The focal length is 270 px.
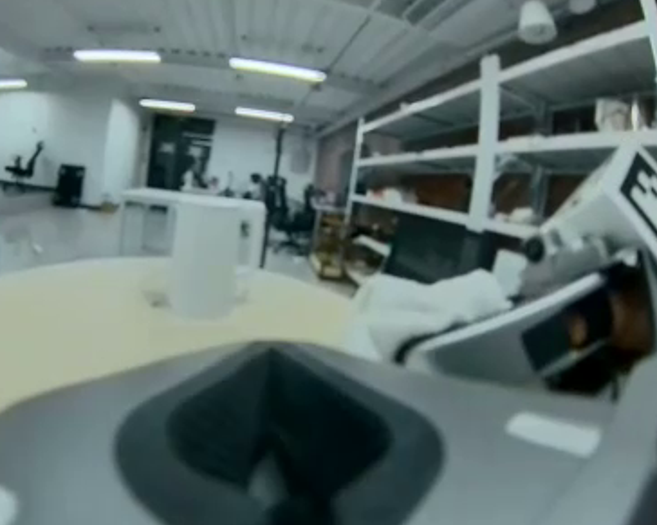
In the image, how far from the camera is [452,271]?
1.39 meters

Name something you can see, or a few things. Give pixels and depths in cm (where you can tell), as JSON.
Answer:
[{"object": "cloth", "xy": [439, 302]}, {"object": "kettle", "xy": [212, 257], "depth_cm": 51.2}]

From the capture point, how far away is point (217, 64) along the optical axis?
306.1 centimetres

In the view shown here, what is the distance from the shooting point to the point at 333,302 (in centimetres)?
77.6

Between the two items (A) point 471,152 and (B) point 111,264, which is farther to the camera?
(A) point 471,152

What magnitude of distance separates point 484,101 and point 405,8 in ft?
4.55

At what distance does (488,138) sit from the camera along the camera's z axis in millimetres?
1449

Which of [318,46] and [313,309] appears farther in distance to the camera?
[318,46]

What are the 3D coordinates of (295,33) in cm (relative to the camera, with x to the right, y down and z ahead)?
(-27.8, -268.2, 250.6)

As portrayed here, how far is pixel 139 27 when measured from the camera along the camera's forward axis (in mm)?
2023

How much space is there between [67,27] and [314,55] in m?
3.35

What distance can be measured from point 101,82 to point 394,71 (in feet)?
15.80

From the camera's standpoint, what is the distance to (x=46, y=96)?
2.46 m

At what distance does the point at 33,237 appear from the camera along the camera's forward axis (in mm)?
2075

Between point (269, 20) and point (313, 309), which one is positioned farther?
point (269, 20)

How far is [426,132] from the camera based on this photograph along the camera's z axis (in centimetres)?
272.4

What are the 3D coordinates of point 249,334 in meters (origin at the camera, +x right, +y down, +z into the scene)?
(-0.151, 0.148, 0.531)

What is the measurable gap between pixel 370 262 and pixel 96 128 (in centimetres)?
482.8
